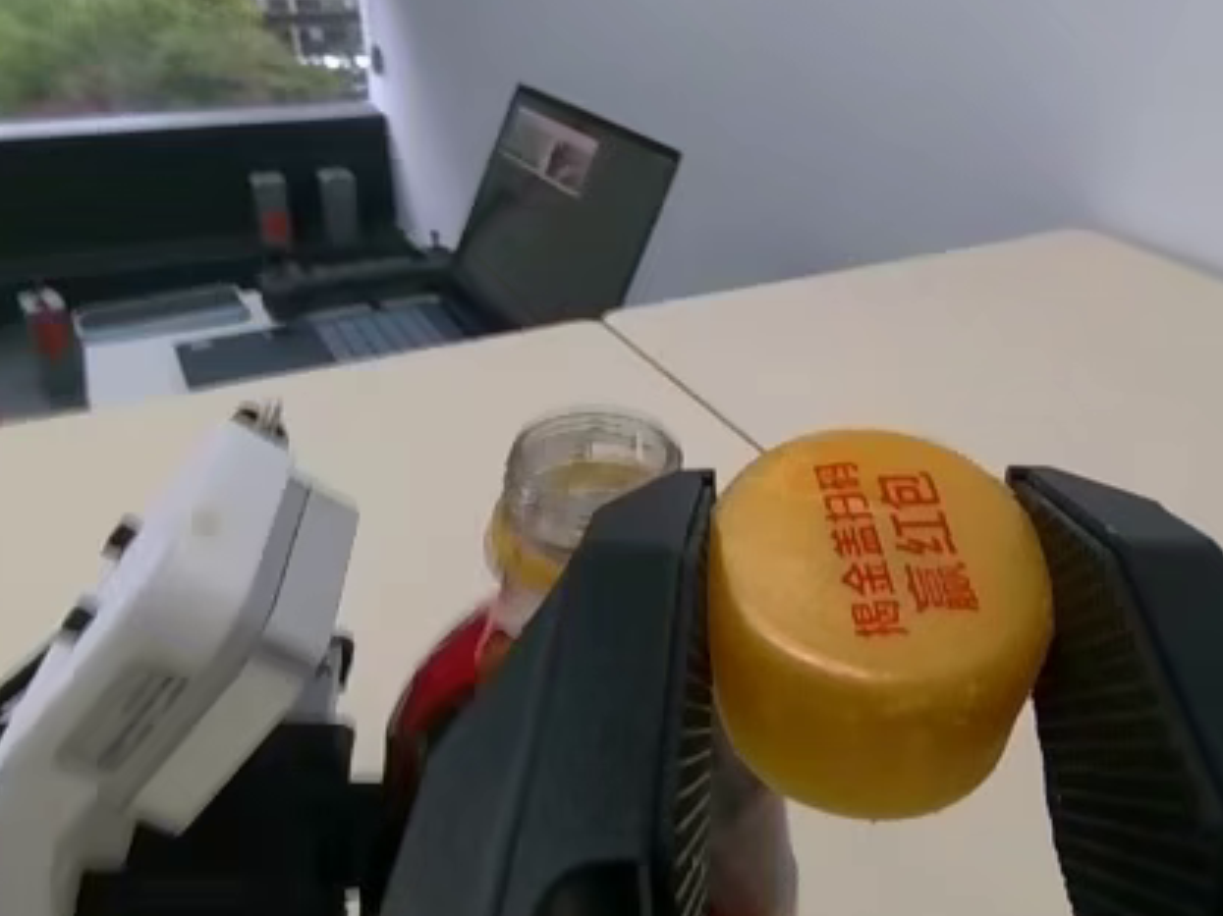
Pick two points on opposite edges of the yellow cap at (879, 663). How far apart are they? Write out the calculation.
Actual size ≈ 3.1 cm
Endpoints: (879, 431), (879, 817)
Size in the image = 817 - 431 = 386 px
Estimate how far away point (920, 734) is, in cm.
8.0
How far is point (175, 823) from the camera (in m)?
0.151
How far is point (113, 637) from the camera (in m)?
0.134
